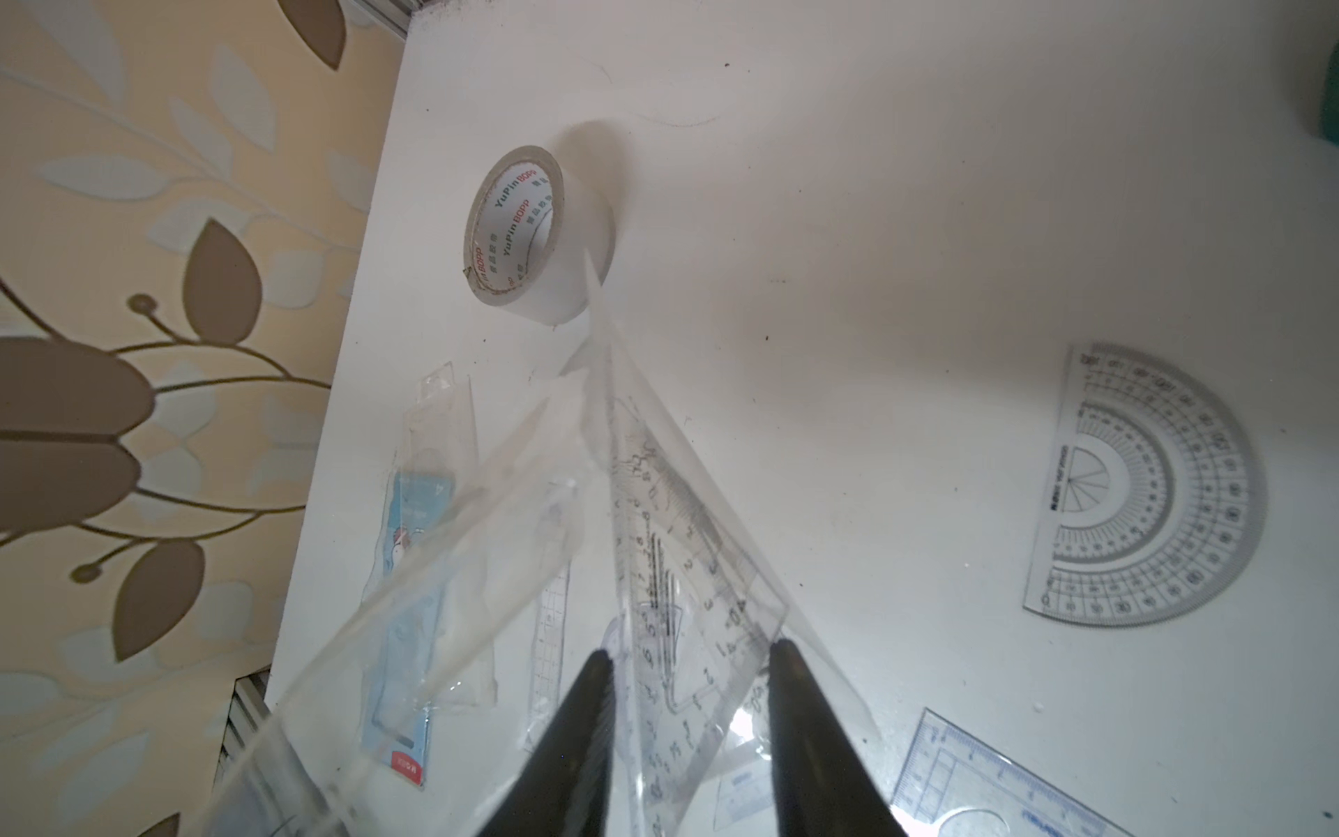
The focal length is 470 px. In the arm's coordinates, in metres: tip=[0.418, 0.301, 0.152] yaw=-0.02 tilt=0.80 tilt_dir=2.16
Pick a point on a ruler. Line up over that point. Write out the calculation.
Ruler: pixel (959, 777)
Going straight down, the gripper lands at: (839, 575)
Gap right in the image ≈ 0.042 m
Gap up in the image ≈ -0.069 m
Image right, in the arm's axes = (cos(yaw), sin(yaw)) = (cos(-0.02), sin(-0.02)) = (1.000, -0.020)
Image up, in the arm's axes = (-sin(yaw), cos(yaw)) = (0.020, 1.000)
Move = gap right * image right + gap up * image up = 0.042 * (1.000, -0.020) + (-0.069) * (0.020, 1.000) = (0.041, -0.070) m
Goal = tip + move = (0.418, 0.301) + (0.041, -0.070) = (0.459, 0.231) m
Length of the move = sqrt(0.041^2 + (-0.070)^2) = 0.081 m
Already lined up (within 0.02 m)? 0.081 >= 0.02, so no
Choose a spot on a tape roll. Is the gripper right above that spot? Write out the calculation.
Tape roll: pixel (537, 201)
Going straight down, the gripper lands at: (839, 575)
Gap right in the image ≈ -0.191 m
Gap up in the image ≈ 0.222 m
Image right, in the arm's axes = (cos(yaw), sin(yaw)) = (cos(-0.02), sin(-0.02)) = (1.000, -0.020)
Image up, in the arm's axes = (-sin(yaw), cos(yaw)) = (0.020, 1.000)
Move = gap right * image right + gap up * image up = -0.191 * (1.000, -0.020) + 0.222 * (0.020, 1.000) = (-0.187, 0.226) m
Goal = tip + move = (0.418, 0.301) + (-0.187, 0.226) = (0.231, 0.527) m
Length of the move = sqrt((-0.187)^2 + 0.226^2) = 0.293 m
Lined up (within 0.02 m)? 0.293 >= 0.02, so no
